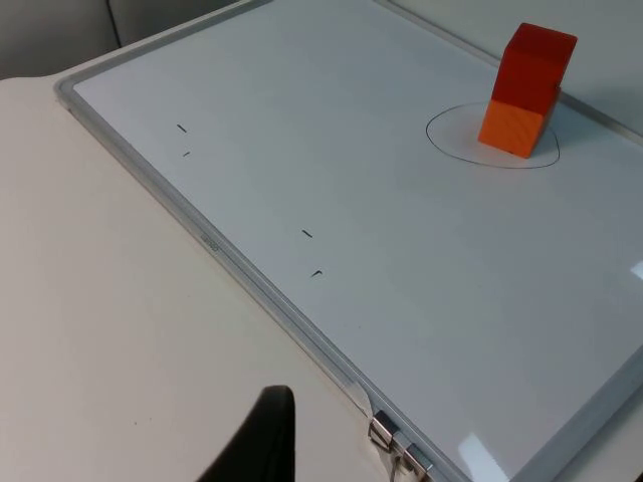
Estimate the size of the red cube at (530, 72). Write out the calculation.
Actual size ≈ 11.0 cm
Edges: (503, 150), (546, 28)
Size in pixels = √((546 - 503)² + (150 - 28)²) = 129 px
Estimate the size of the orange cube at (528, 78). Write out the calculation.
Actual size ≈ 11.1 cm
Edges: (504, 152), (546, 28)
Size in pixels = √((546 - 504)² + (152 - 28)²) = 131 px
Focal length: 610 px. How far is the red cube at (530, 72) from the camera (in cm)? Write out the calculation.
Distance = focal length × actual size / size in pixels = 610 × 11.0 / 129 = 52.0 cm
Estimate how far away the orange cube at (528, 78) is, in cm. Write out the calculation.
Distance = focal length × actual size / size in pixels = 610 × 11.1 / 131 = 51.7 cm
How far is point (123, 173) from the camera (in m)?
0.58
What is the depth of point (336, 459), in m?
0.40
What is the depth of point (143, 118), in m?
0.62
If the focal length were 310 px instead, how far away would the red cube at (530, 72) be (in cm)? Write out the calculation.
Distance = focal length × actual size / size in pixels = 310 × 11.0 / 129 = 26.4 cm
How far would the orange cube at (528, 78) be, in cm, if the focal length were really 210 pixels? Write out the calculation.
Distance = focal length × actual size / size in pixels = 210 × 11.1 / 131 = 17.8 cm
